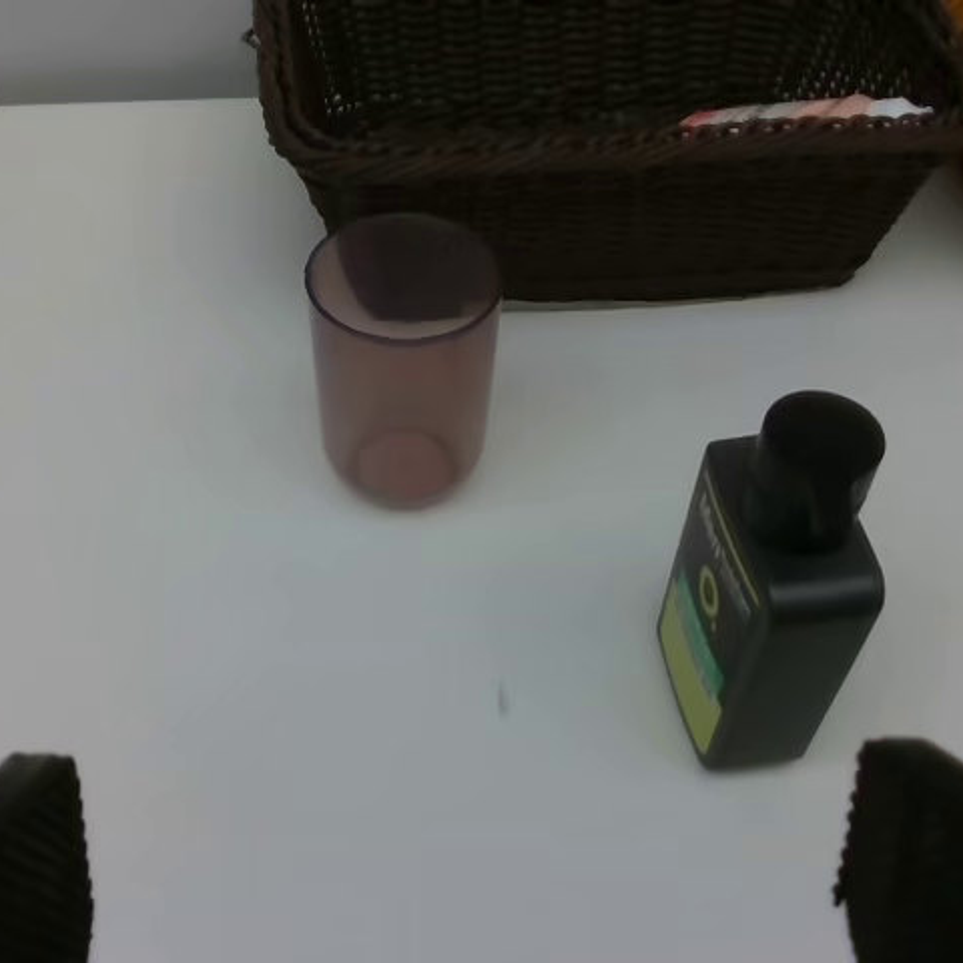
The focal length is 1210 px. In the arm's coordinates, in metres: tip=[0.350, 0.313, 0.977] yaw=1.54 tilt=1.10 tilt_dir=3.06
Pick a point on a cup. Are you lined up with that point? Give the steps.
Cup: pixel (404, 356)
Spot straight below the gripper: below the picture
Offset right in the picture: about 0.006 m
Offset up in the picture: about 0.236 m
Picture right, in the arm's axes = (cos(yaw), sin(yaw)) = (cos(1.54), sin(1.54)) = (0.031, 1.000)
Picture up, in the arm's axes = (-sin(yaw), cos(yaw)) = (-1.000, 0.031)
Move = offset right * picture right + offset up * picture up = 0.006 * (0.031, 1.000) + 0.236 * (-1.000, 0.031) = (-0.236, 0.013) m
Goal = tip + move = (0.350, 0.313) + (-0.236, 0.013) = (0.114, 0.326) m
Distance to move = sqrt((-0.236)^2 + 0.013^2) = 0.236 m
Lined up (within 0.02 m)? 0.236 >= 0.02, so no
